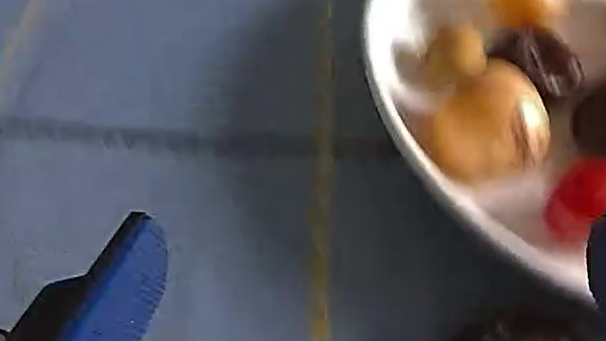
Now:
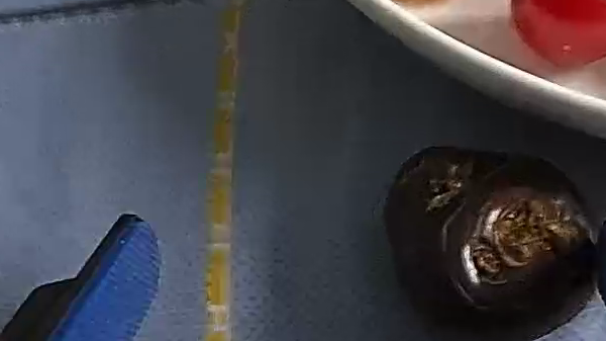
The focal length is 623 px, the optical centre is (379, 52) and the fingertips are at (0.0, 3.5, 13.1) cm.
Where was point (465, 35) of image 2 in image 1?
[509, 222]
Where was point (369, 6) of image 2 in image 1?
[438, 192]
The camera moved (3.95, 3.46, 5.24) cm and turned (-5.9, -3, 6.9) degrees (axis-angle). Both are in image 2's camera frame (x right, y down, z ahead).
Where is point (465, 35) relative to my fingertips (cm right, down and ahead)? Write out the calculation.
Same point in image 1: (509, 222)
Lens distortion: small
Corrected for the turn = (509, 222) rotated by (5.9, 3, -6.9) degrees = (556, 138)
Shift in y = 138 - 35 = 103 px
Pixels from centre = 138 - 52 = 86 px
Depth = (focal length * move down - pixels from centre * move ahead) / shift = (623 * 3.46 - 86 * 5.24) / 103 = (2155.58 - 450.64) / 103 = 1704.94 / 103 = 16.6 cm
Right of the camera = (x - centre x) * depth / focal length = (465 - 379) * 16.6 / 623 = 2.3 cm
Down from the camera = (y - centre y) * depth / focal length = (35 - 52) * 16.6 / 623 = -0.5 cm
Offset = (right, down, depth) - fingertips = (2.3, -0.5, 16.6) - (0.0, 3.5, 13.1) = (2.3, -4.0, 3.5) cm
Between the fingers? no
